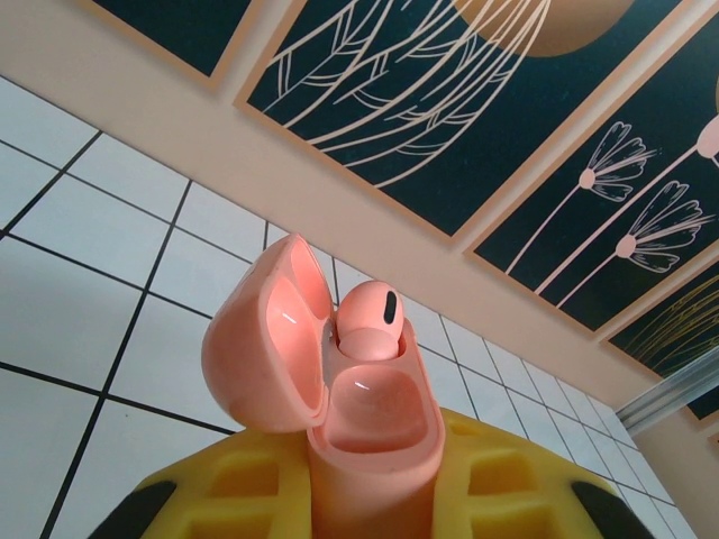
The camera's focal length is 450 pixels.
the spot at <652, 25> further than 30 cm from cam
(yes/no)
yes

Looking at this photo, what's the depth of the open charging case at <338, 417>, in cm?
I'd say 7.3 cm.

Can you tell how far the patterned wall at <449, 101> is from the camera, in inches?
Its depth is about 19.3 in.

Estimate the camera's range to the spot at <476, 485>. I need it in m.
I'd estimate 0.069 m.

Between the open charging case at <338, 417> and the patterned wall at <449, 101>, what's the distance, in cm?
Straight line: 48.0 cm.

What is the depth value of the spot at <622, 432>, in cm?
83.4 cm.

